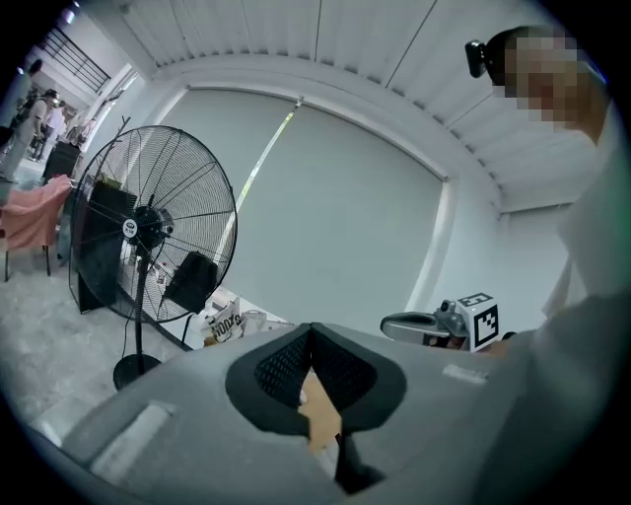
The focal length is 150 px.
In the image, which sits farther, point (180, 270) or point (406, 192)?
point (406, 192)

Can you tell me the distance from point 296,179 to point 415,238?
118.6cm

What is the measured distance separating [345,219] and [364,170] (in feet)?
1.609

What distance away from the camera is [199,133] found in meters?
1.083

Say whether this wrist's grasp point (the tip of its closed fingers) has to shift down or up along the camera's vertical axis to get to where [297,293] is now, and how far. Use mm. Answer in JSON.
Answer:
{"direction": "down", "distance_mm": 314}

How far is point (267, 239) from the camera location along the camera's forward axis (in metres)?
1.179

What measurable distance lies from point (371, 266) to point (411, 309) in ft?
1.849

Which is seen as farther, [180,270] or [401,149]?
[401,149]

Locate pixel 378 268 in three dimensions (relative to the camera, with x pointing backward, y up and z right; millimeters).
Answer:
(-1202, -170, 541)

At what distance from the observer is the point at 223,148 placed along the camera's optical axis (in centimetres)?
112.0

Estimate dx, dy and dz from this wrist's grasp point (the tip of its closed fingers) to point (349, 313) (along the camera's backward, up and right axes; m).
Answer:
(-1.088, -0.500, 0.292)

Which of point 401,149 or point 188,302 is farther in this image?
point 401,149

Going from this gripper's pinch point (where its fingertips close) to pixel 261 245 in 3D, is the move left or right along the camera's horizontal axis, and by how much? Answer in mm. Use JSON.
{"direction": "left", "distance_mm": 440}

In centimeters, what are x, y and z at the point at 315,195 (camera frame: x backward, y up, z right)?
(-117.9, 43.6, 1.2)

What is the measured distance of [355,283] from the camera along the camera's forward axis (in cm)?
119.8

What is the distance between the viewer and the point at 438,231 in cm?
116.4

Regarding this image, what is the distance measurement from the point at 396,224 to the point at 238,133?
5.620 ft

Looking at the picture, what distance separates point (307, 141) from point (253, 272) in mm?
1243

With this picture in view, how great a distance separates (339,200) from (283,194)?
0.466 meters

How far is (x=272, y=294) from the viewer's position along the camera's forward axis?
1.184 metres

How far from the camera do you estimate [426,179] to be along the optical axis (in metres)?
1.208

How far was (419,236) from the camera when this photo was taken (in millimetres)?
1213

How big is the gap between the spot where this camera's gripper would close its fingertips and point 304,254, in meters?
1.079

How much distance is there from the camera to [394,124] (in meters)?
1.012

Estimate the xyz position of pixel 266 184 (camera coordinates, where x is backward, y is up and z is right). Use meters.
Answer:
(-1.165, 0.539, -0.403)
